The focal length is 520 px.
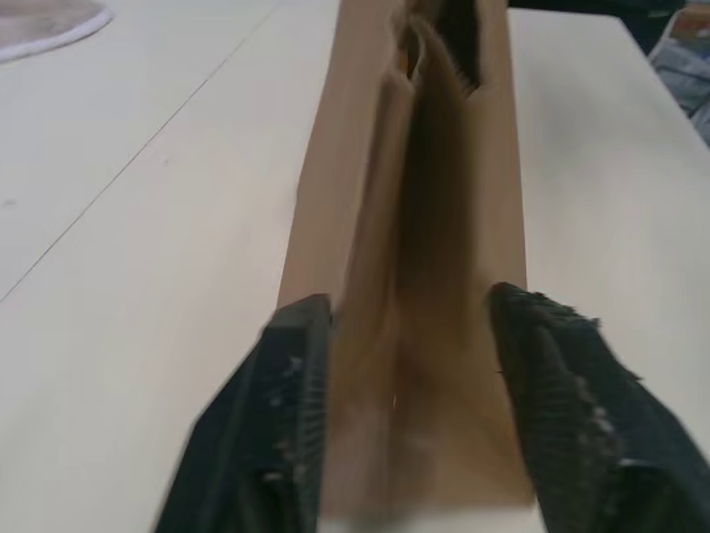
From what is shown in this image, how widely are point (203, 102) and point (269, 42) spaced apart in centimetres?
12.9

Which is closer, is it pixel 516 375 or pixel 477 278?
pixel 516 375

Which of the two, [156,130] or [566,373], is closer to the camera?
[566,373]

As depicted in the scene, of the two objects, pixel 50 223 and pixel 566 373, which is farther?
pixel 50 223

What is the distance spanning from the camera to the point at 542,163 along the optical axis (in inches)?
12.94

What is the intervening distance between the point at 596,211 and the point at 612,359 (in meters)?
0.25

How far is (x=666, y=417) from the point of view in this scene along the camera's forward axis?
0.210 feet

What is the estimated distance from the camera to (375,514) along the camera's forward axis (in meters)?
0.17

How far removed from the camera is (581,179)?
0.32 metres

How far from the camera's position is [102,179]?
1.015 feet

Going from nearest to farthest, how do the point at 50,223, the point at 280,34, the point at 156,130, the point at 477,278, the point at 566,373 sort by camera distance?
the point at 566,373 → the point at 477,278 → the point at 50,223 → the point at 156,130 → the point at 280,34

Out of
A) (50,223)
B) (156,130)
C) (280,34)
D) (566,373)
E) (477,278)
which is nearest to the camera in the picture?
(566,373)

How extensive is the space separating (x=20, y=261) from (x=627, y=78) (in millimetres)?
477

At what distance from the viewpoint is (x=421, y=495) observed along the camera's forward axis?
16.8cm

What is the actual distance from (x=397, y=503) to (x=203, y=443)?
0.390 feet

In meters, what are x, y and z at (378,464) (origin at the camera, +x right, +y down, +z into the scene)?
(0.008, 0.068, 0.174)

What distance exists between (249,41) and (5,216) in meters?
0.28

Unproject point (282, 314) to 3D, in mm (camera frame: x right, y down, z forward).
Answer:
(-12, 8, 87)

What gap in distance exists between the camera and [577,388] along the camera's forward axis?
0.07 meters

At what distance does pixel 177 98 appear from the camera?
38.7 cm

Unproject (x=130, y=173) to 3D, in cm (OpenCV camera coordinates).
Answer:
(-13.5, -5.6, 31.4)

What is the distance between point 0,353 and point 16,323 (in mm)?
17

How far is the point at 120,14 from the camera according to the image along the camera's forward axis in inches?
20.45
